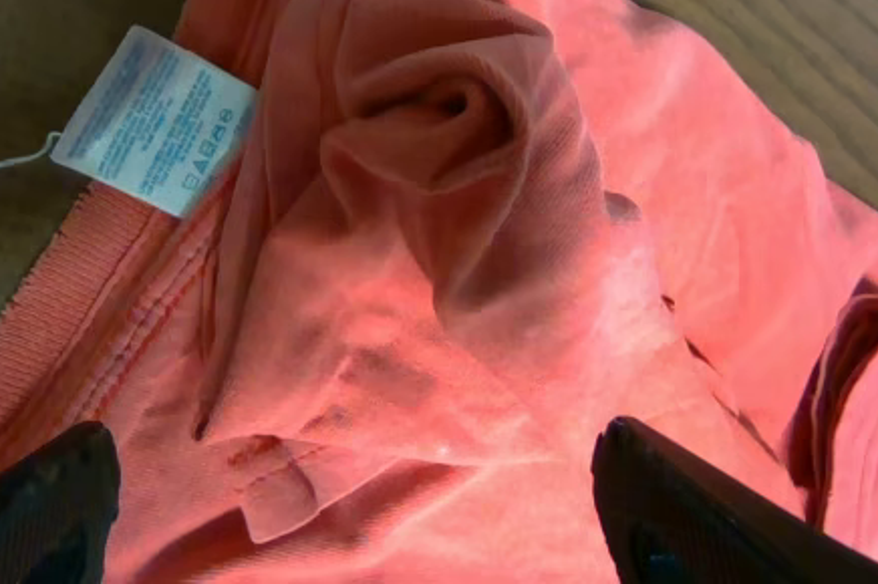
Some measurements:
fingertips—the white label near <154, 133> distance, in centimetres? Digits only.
7.7
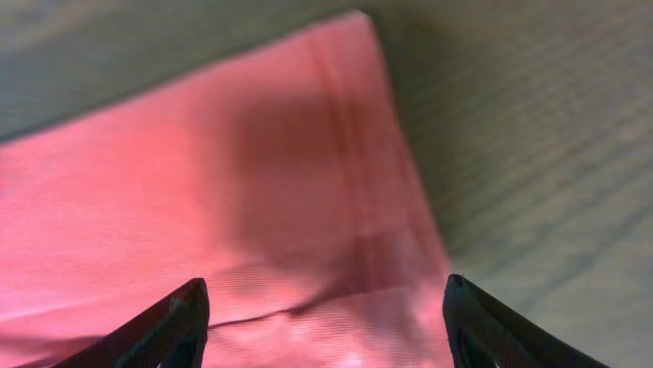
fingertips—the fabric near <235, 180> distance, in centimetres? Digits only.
6.0
